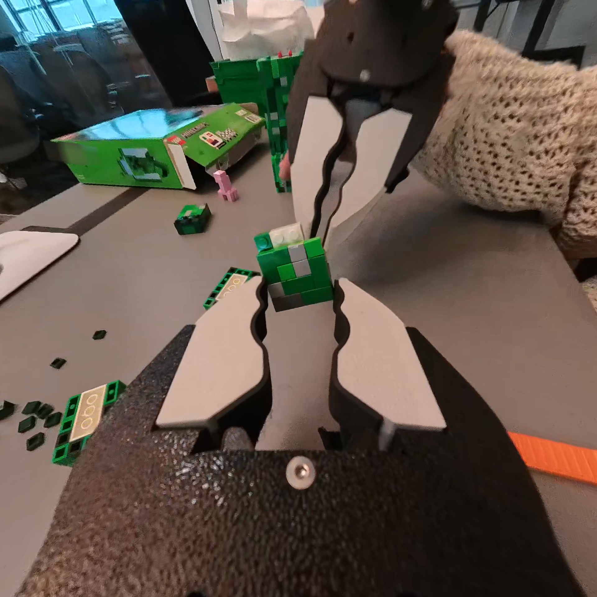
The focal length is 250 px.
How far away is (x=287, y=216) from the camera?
0.331m

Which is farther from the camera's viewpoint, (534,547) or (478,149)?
(478,149)

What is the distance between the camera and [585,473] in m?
0.121

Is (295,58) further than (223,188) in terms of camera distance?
No

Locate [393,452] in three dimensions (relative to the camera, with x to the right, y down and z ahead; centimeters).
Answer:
(2.4, 3.9, 6.4)

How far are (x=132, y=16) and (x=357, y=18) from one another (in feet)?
4.636

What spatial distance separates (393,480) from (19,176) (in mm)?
3388

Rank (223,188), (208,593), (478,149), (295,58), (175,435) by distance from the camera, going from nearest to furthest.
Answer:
(208,593), (175,435), (478,149), (295,58), (223,188)

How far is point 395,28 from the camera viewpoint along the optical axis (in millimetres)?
138

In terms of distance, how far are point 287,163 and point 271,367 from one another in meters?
0.153

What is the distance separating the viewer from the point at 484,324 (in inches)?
7.44

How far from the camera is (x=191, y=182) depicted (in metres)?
0.392

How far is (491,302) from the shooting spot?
20.2cm

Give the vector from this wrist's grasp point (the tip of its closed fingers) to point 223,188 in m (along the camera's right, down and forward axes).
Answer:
(-0.109, -0.151, 0.220)

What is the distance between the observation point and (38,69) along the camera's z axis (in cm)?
247.6

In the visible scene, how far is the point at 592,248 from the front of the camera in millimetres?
237

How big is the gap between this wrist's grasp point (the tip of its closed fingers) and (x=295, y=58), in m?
0.288

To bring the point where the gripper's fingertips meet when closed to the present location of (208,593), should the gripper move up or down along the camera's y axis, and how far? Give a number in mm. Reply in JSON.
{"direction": "down", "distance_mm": 52}

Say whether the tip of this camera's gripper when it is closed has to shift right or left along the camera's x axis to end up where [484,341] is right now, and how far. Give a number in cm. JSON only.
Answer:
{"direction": "right", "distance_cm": 13.3}

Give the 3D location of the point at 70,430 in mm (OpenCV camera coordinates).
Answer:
(-139, 81, 153)

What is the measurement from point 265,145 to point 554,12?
138.64 inches

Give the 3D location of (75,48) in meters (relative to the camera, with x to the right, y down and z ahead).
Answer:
(-2.326, -2.601, 2.611)

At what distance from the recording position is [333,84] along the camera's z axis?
16.1cm

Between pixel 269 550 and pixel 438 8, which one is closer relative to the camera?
pixel 269 550

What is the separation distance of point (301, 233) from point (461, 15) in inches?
163.98

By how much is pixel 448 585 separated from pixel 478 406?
0.041 metres

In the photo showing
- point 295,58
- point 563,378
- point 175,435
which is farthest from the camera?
point 295,58
